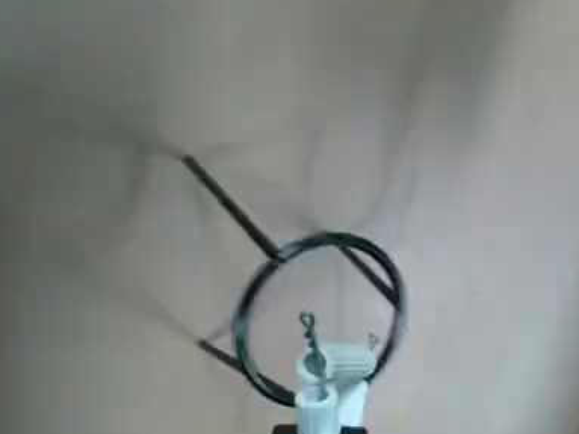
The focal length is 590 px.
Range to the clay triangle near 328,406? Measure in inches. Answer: Approx. 6in.
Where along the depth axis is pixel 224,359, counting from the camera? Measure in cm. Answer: Approx. 38cm.
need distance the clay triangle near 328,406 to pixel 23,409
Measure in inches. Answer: Approx. 10in.
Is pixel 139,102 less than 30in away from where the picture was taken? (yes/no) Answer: Yes.
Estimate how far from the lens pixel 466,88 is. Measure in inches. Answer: Approx. 16in.
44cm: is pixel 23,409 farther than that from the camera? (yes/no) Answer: No.
